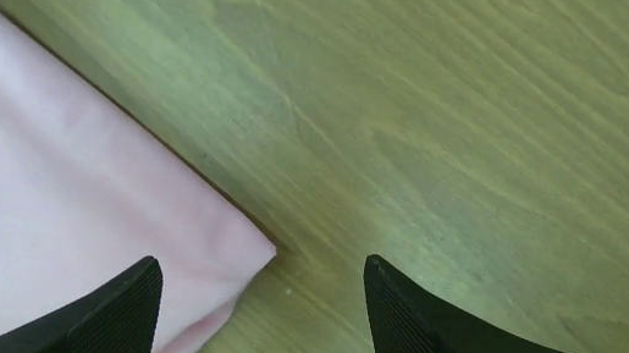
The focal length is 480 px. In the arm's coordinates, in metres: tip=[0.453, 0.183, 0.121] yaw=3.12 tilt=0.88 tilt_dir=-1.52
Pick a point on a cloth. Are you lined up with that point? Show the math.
Cloth: at (27, 189)
Spot straight below the gripper: (285, 242)
Offset right in the image: about -0.125 m
Offset up in the image: about 0.029 m
Image right, in the arm's axes = (cos(yaw), sin(yaw)) = (cos(3.12), sin(3.12)) = (-1.000, 0.022)
Image up, in the arm's axes = (-sin(yaw), cos(yaw)) = (-0.022, -1.000)
Move = offset right * image right + offset up * image up = -0.125 * (-1.000, 0.022) + 0.029 * (-0.022, -1.000) = (0.124, -0.032) m
Goal = tip + move = (0.453, 0.183) + (0.124, -0.032) = (0.577, 0.151) m
Distance to move = sqrt(0.124^2 + (-0.032)^2) = 0.128 m
Lined up (within 0.02 m)? 0.128 >= 0.02, so no
